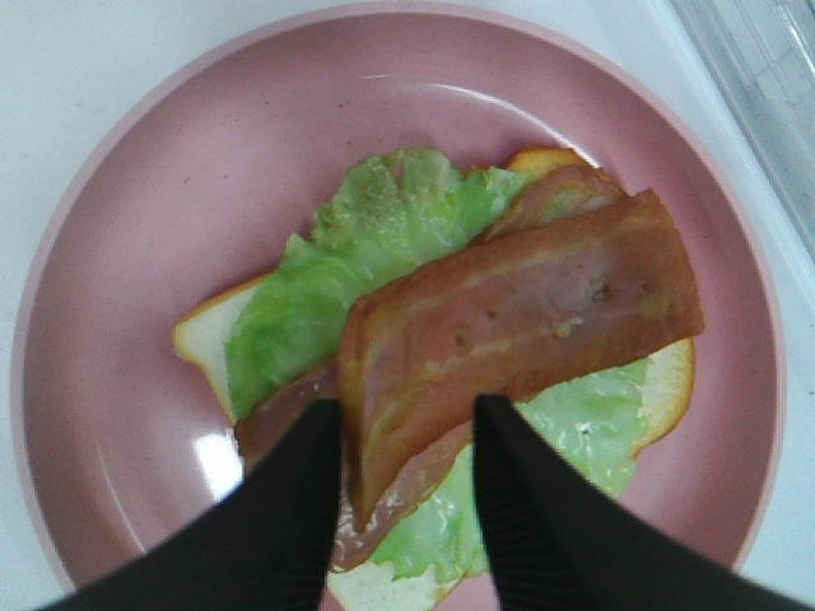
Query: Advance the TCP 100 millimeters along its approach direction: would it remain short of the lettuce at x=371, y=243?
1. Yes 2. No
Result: 2. No
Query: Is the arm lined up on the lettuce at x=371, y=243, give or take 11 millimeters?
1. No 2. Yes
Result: 1. No
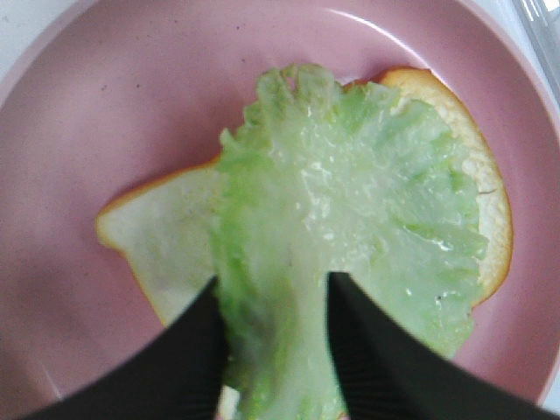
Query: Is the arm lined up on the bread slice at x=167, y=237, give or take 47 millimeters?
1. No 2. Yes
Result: 2. Yes
